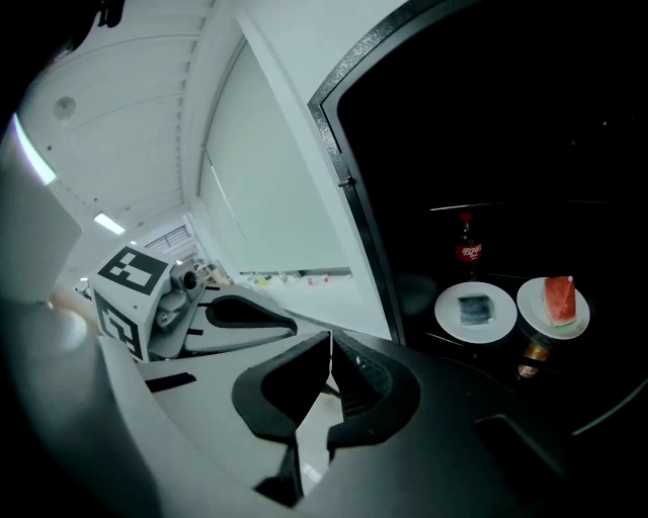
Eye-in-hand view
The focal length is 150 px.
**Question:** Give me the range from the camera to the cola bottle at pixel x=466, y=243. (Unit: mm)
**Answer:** 227 mm

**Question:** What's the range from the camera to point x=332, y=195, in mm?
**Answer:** 572 mm

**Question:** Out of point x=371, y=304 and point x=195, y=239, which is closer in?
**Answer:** point x=371, y=304

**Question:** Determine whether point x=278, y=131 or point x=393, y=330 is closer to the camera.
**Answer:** point x=393, y=330

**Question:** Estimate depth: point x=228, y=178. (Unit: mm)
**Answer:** 1405 mm

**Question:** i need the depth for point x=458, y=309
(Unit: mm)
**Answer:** 209 mm

